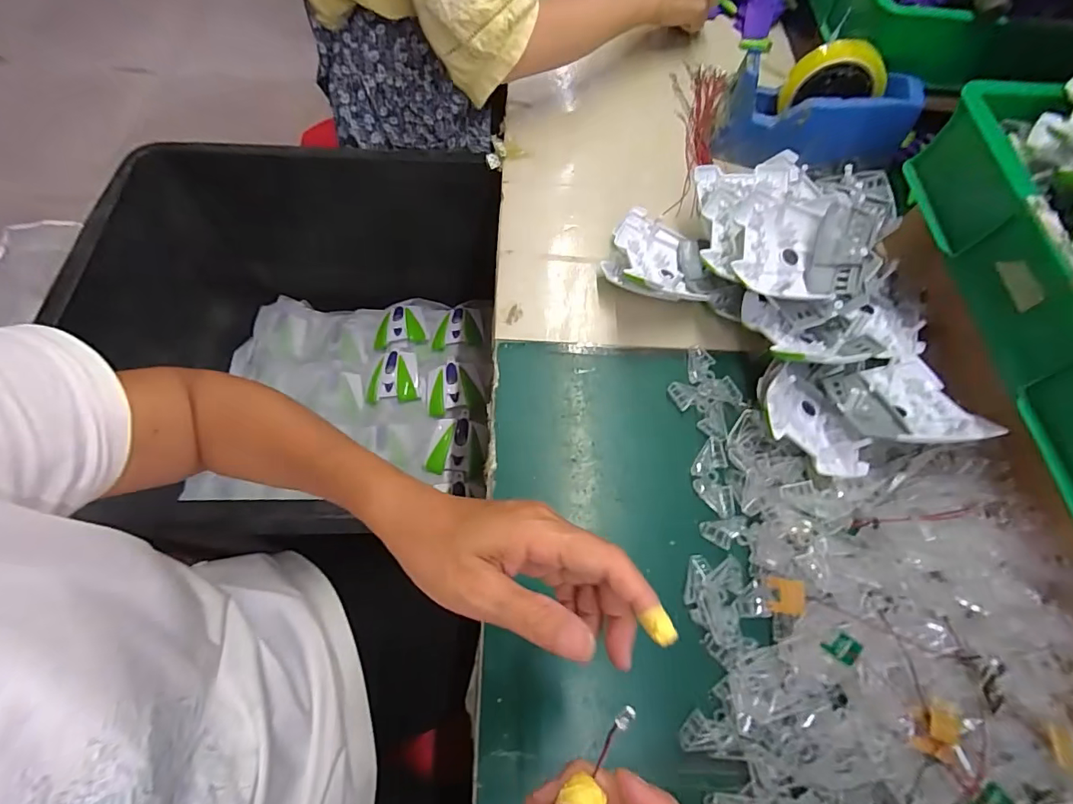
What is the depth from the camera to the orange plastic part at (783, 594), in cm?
36.3
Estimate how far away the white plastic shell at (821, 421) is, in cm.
40.2
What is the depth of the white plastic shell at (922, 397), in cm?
40.0
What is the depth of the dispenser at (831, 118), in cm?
52.8
